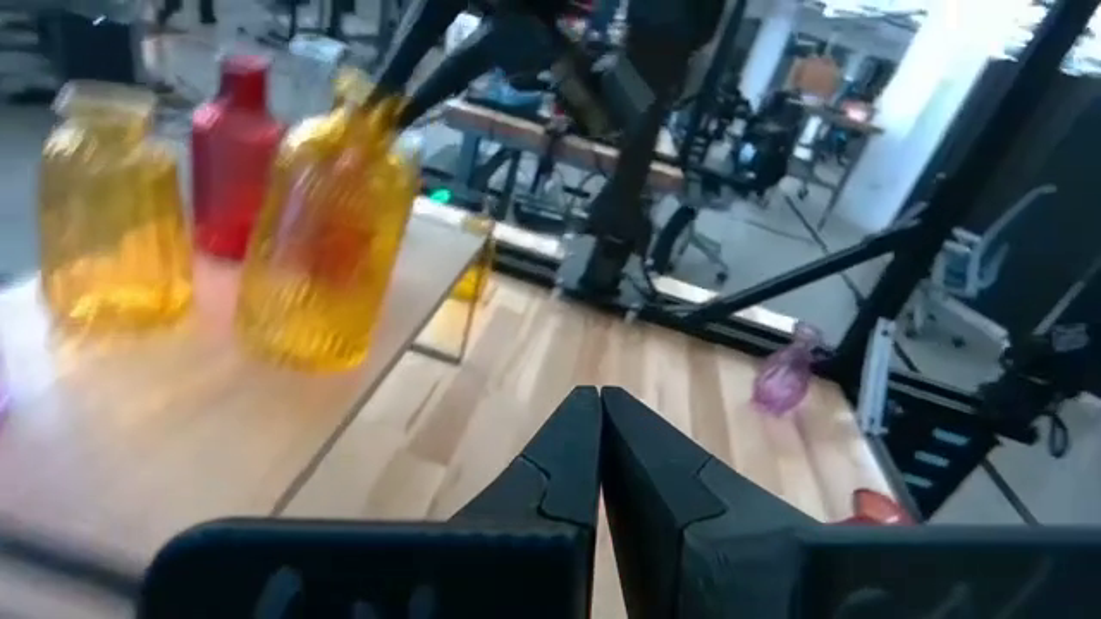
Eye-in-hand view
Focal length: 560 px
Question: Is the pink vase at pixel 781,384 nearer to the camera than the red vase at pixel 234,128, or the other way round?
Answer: The red vase.

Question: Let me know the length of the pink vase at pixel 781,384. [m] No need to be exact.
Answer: Roughly 0.12 m.

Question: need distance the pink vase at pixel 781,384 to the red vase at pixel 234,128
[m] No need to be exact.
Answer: Roughly 0.60 m.

